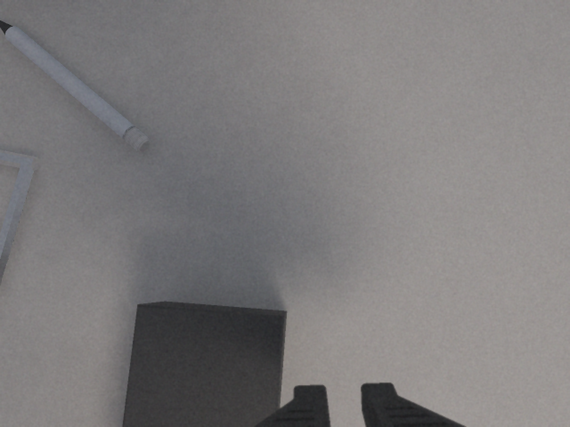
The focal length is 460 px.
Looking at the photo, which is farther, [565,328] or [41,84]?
[41,84]

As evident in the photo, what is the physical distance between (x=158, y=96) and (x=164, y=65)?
0.051 ft

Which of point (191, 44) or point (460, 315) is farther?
point (191, 44)

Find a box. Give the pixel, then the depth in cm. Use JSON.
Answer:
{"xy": [204, 366], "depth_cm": 16.1}

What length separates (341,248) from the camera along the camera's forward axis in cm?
20.1

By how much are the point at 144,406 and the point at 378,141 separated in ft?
0.468

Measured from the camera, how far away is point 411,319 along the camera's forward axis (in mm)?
196

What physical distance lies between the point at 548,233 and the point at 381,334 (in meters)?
0.084

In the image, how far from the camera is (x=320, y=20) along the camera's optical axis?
0.717 feet

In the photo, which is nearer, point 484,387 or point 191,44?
point 484,387

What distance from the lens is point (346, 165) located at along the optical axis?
207mm

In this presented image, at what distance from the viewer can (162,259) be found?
20.3 cm

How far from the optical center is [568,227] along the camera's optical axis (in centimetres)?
19.9

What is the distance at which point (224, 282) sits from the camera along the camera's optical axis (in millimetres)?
201

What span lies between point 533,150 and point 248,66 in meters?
0.134

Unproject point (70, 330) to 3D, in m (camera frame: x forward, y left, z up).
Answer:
(0.200, 0.093, -0.051)

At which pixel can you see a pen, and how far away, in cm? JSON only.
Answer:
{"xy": [76, 87], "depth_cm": 20.9}

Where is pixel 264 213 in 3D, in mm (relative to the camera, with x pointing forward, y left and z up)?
(205, 9, 0)

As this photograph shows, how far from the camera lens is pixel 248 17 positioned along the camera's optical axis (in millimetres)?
220
